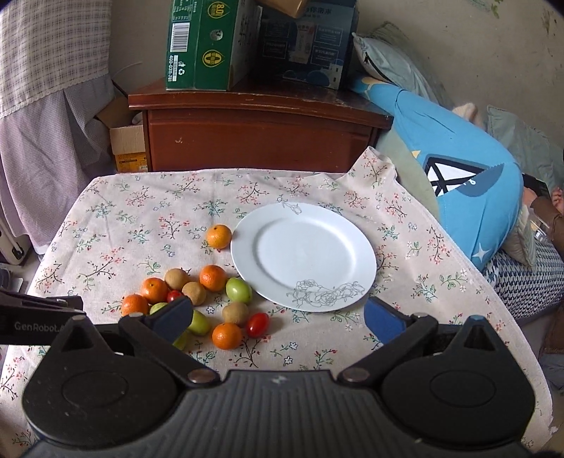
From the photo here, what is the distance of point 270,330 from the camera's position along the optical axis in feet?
0.89

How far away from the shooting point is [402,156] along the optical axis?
41.3cm

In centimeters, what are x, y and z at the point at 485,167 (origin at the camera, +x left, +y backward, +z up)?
(-25.1, -23.6, 8.3)

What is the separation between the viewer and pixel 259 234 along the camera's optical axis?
0.38 metres

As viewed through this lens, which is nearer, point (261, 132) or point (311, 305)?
point (311, 305)

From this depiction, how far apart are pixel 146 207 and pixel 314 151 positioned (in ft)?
1.07

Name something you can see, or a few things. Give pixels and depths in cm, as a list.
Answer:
- blue cushion (458, 190): 28.2 cm
- dark wooden cabinet (261, 130): 45.1 cm

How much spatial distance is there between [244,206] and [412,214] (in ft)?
0.90

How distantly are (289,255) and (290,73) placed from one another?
0.49 m

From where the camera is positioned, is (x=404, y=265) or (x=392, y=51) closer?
(x=404, y=265)

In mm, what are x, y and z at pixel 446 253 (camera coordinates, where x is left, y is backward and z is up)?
(-227, -301, -22)

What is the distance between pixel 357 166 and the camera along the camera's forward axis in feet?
1.60

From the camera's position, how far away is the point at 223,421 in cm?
4.1

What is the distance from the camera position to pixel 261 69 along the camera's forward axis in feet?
1.95

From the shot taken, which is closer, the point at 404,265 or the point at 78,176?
the point at 404,265

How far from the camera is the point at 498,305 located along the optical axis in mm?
232

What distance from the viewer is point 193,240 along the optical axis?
358 mm

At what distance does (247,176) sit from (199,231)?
0.549 ft
